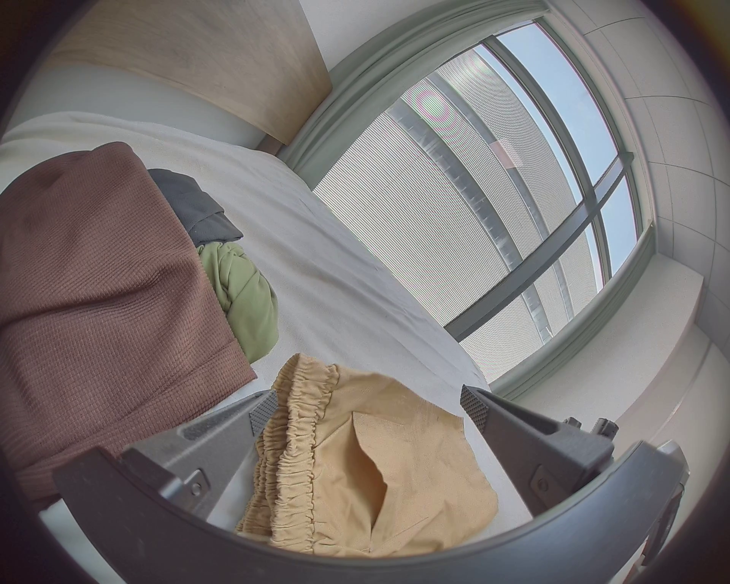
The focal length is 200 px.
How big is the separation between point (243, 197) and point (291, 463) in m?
0.44

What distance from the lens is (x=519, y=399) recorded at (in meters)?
1.43

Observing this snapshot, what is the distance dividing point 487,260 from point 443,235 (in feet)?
1.26

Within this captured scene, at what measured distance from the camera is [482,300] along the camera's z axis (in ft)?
4.37

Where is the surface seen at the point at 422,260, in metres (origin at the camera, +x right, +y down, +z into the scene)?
(0.369, -0.210, 1.219)

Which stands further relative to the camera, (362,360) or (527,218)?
(527,218)

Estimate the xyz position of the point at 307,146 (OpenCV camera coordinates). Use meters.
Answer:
(-0.288, -0.732, 0.824)

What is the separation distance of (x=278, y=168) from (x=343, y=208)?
44.8 centimetres

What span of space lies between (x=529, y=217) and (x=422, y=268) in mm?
863

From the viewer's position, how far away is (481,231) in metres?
1.13

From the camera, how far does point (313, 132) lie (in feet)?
2.57

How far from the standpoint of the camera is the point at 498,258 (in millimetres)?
1205

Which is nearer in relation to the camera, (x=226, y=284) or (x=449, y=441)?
(x=226, y=284)

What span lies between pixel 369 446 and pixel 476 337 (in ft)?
4.86

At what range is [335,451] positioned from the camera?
0.12 m

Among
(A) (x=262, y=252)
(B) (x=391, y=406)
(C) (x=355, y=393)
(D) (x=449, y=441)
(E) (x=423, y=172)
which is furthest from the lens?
(E) (x=423, y=172)

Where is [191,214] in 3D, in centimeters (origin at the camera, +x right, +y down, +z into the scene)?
(-16.9, -7.7, 14.5)

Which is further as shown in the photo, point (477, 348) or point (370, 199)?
point (477, 348)

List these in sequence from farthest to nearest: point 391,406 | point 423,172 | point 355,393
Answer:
point 423,172, point 391,406, point 355,393

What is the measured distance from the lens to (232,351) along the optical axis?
0.13 m

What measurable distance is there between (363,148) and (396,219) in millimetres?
450

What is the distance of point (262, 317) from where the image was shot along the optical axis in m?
0.17

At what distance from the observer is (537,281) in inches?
45.31
